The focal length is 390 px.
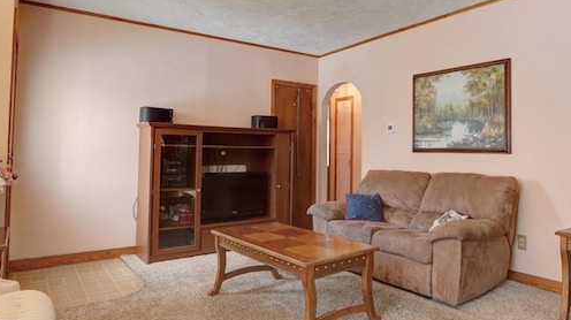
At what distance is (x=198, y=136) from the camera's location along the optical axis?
14.1ft

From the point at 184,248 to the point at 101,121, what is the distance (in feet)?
5.17

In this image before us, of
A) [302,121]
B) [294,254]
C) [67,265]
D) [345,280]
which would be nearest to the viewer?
[294,254]

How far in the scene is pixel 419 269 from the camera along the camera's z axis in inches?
117

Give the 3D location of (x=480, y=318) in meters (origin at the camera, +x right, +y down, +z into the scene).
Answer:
(1.32, 1.07, 2.59)

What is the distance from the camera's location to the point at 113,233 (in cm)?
434

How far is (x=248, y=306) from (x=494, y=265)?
1.93m

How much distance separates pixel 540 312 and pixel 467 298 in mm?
477

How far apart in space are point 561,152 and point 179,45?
4.01 m

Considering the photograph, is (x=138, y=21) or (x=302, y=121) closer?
(x=138, y=21)

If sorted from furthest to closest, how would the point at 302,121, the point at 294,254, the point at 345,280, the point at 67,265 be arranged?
the point at 302,121, the point at 67,265, the point at 345,280, the point at 294,254

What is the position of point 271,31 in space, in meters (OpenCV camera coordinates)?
(-0.16, -1.49, 4.55)

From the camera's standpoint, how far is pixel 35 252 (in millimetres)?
3980

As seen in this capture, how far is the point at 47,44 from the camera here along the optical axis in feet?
13.0

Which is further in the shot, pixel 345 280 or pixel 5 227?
pixel 345 280

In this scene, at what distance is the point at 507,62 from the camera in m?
3.33

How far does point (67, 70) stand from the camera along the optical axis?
13.3 ft

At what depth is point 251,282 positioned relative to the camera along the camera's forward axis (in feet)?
11.0

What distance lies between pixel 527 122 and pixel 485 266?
1.29m

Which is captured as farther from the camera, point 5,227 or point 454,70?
point 454,70

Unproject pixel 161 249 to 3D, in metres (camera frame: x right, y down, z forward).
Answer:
(-1.23, 0.89, 4.10)

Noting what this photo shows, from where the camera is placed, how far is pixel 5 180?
2458 mm

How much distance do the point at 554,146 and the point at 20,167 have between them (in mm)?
4727
